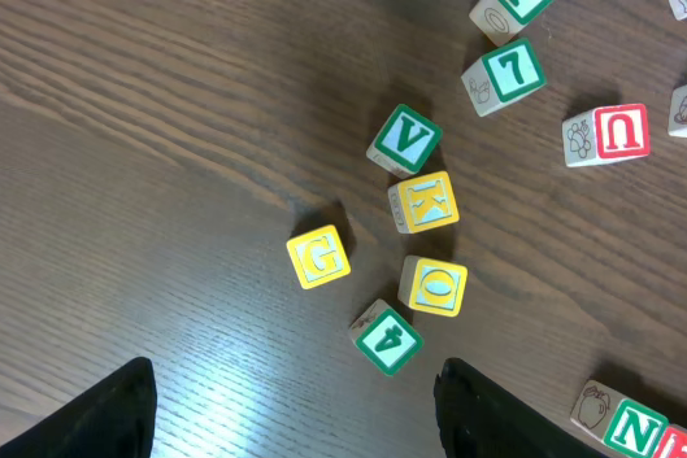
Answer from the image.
From which side of the photo should a sideways-moving cover start so that the green-faced cube near (407, 140) stays visible longer than the red-faced cube near (608, 131), left or right?
=> right
If the right side of the image is trimmed away right up to the gripper, is the red-faced cube near (608, 131) removed?
=> yes
